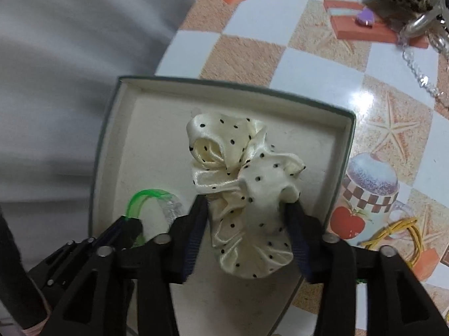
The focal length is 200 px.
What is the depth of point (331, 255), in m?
0.067
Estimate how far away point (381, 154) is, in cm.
12.1
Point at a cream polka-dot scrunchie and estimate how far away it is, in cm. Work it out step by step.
Location: (247, 184)
Edges: (206, 198), (298, 187)
Span in the image = √((298 - 206)² + (198 - 187)²) = 93 px
True span ≈ 5.1 cm
Depth = focal length · true span / span in the image = 200 · 5.1 / 93 = 11.0 cm
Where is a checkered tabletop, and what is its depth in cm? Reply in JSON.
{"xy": [303, 32], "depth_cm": 14.7}
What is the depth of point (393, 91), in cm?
12.0
